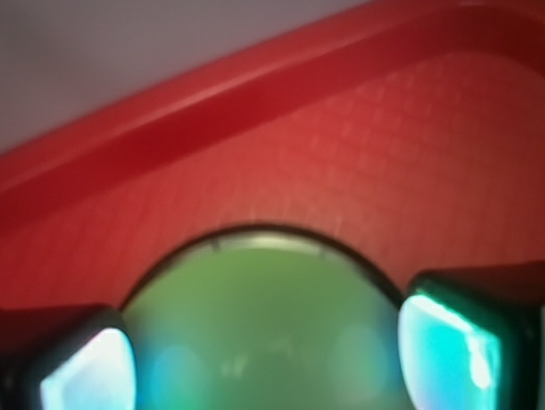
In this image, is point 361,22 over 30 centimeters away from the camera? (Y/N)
N
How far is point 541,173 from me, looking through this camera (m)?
Estimated at 0.104 meters.
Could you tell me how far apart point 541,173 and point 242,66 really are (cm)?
Somewhere around 9.9 centimeters.
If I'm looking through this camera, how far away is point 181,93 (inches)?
4.0 inches or so.
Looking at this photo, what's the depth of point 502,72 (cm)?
11.0 centimeters.
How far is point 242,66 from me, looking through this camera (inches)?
Roughly 4.0 inches.
